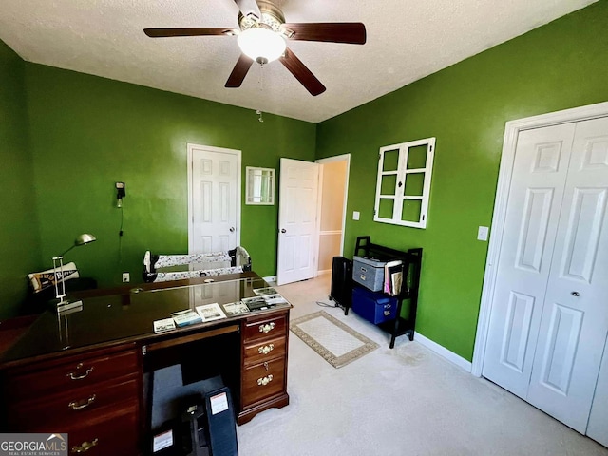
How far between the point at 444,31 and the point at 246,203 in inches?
117

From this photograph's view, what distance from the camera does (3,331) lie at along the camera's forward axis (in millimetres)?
1570

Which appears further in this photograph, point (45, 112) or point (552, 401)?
point (45, 112)

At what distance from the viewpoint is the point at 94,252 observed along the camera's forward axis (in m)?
2.93

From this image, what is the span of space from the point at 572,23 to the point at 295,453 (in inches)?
126

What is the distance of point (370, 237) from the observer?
3189mm

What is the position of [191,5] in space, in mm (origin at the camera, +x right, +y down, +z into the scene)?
(-757, -1498, 1624)

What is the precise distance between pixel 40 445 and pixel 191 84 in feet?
10.5

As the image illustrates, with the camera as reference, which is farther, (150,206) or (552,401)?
(150,206)

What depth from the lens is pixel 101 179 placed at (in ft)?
9.46

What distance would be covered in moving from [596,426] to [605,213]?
1350mm

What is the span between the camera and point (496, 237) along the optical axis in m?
1.97

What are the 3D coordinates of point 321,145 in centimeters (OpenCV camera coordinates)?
(30, -141, 415)

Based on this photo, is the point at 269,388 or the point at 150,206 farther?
the point at 150,206

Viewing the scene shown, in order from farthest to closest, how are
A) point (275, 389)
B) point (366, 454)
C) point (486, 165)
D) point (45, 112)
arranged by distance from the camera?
point (45, 112), point (486, 165), point (275, 389), point (366, 454)

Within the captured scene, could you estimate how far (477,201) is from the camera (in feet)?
6.89

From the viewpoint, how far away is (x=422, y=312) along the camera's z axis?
256 cm

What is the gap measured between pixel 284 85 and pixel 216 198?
177cm

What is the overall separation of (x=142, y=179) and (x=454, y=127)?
3.57 meters

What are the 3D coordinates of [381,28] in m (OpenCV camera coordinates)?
(0.57, -1.46, 1.77)

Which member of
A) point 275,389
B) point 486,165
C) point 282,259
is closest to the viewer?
point 275,389

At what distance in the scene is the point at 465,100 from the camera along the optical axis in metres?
2.15

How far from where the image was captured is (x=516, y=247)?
1.88 m
